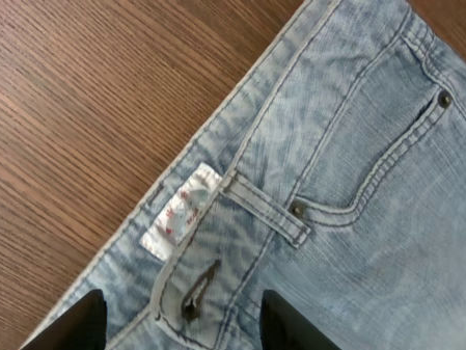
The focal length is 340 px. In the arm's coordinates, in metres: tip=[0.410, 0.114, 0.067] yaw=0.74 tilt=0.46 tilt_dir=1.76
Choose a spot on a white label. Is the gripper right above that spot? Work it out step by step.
White label: at (168, 230)
Spot straight below the gripper: (145, 243)
Offset right in the image ≈ 0.012 m
Offset up in the image ≈ 0.007 m
Image right, in the arm's axes = (cos(yaw), sin(yaw)) = (cos(0.74), sin(0.74)) = (0.738, 0.674)
Image up, in the arm's axes = (-sin(yaw), cos(yaw)) = (-0.674, 0.738)
Move = offset right × image right + offset up × image up = 0.012 × (0.738, 0.674) + 0.007 × (-0.674, 0.738) = (0.004, 0.013) m
Goal = tip + move = (0.410, 0.114) + (0.004, 0.013) = (0.414, 0.127) m
Length of the move = √(0.004² + 0.013²) = 0.014 m
Lined up (within 0.02 m)? 0.014 < 0.02, so yes
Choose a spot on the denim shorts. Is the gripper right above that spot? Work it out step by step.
Denim shorts: at (357, 144)
Spot straight below the gripper: (145, 243)
Offset right in the image ≈ 0.125 m
Offset up in the image ≈ 0.054 m
Image right, in the arm's axes = (cos(yaw), sin(yaw)) = (cos(0.74), sin(0.74)) = (0.738, 0.674)
Image up, in the arm's axes = (-sin(yaw), cos(yaw)) = (-0.674, 0.738)
Move = offset right × image right + offset up × image up = 0.125 × (0.738, 0.674) + 0.054 × (-0.674, 0.738) = (0.056, 0.124) m
Goal = tip + move = (0.410, 0.114) + (0.056, 0.124) = (0.466, 0.238) m
Length of the move = √(0.056² + 0.124²) = 0.136 m
Lined up (within 0.02 m)? 0.136 ≥ 0.02, so no
